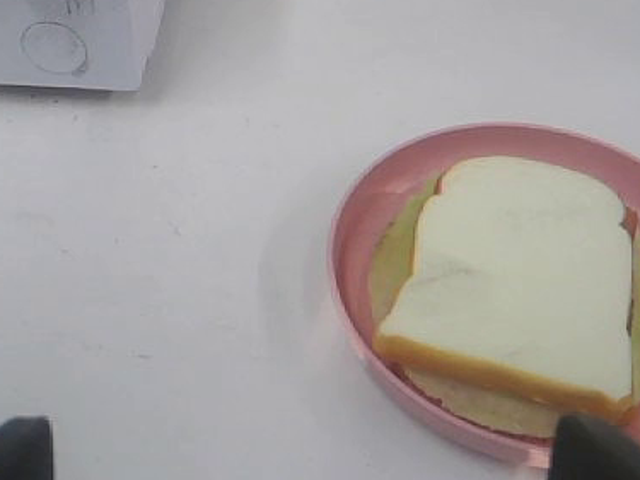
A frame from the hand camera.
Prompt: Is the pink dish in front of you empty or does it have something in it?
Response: The pink dish has food in it.

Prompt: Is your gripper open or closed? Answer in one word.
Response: Open

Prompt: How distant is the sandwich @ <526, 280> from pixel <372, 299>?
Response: Straight line: 7.5 cm.

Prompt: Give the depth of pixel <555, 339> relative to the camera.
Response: Roughly 37.5 cm from the viewpoint.

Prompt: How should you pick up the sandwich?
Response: Grip it gently by opposite sides and keep it level so the layers stay together.

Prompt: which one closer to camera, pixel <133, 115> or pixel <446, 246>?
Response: Pixel <446, 246> is the nearer one.

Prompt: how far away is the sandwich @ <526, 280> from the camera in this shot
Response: I'd estimate 39.5 cm.

